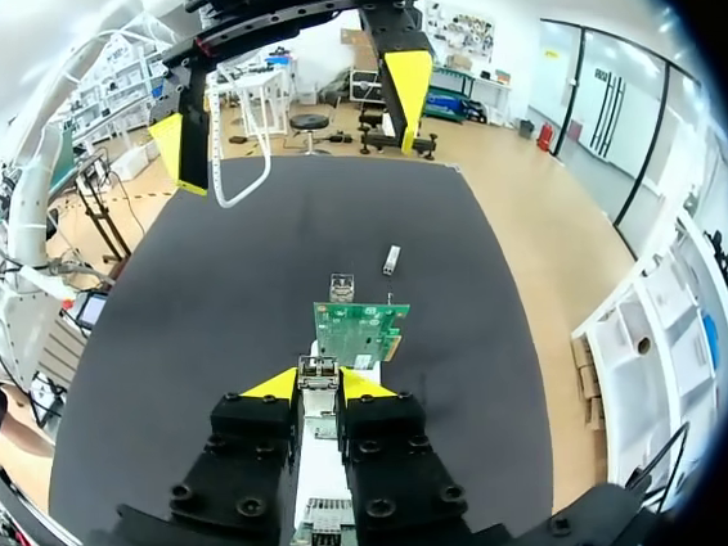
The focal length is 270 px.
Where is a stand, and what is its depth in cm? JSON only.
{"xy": [319, 468], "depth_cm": 22.2}
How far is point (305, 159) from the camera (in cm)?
61.1
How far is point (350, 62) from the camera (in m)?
2.910
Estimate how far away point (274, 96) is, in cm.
246.2
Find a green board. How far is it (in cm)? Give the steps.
Location: (360, 330)
Edge pixels: (316, 334), (400, 337)
Size in pixels = √((400 - 316)² + (337 - 334)²) = 84 px
Real size ≈ 6.8 cm
Distance = focal length · real size / size in pixels = 270 · 6.8 / 84 = 21.9 cm
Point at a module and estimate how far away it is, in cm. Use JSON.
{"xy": [390, 260], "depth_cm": 39.4}
